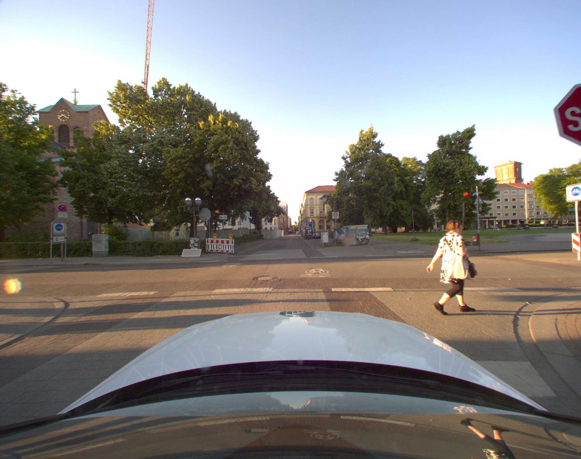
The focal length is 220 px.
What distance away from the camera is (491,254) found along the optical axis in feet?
36.2

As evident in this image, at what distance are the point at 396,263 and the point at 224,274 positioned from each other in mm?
6408

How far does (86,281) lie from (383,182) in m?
29.9

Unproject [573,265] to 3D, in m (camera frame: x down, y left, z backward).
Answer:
(1.25, -9.62, -7.50)

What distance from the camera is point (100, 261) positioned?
39.9 ft

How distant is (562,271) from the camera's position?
22.1 ft

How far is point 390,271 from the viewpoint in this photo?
23.2 ft

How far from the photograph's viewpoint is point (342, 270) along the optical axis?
7.28 meters

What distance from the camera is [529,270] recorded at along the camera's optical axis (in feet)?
22.7

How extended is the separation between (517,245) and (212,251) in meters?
20.9

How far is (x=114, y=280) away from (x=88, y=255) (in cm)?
1029

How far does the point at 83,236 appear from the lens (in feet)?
157

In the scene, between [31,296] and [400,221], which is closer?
[31,296]

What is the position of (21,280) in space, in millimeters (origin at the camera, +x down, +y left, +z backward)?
(1802, 9576, -7620)

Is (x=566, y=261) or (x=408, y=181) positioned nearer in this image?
(x=566, y=261)

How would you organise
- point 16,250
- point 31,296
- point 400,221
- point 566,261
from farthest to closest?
point 400,221 > point 16,250 > point 566,261 > point 31,296

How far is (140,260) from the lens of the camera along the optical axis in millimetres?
12699

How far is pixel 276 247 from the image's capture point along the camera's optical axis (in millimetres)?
20555

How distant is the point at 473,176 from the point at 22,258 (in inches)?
1251

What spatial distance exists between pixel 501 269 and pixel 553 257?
4352 mm

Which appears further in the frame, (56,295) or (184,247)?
(184,247)

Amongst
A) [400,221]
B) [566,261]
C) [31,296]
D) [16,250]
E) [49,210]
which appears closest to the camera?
[31,296]

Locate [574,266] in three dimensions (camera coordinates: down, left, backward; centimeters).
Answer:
(126, -945, -734)
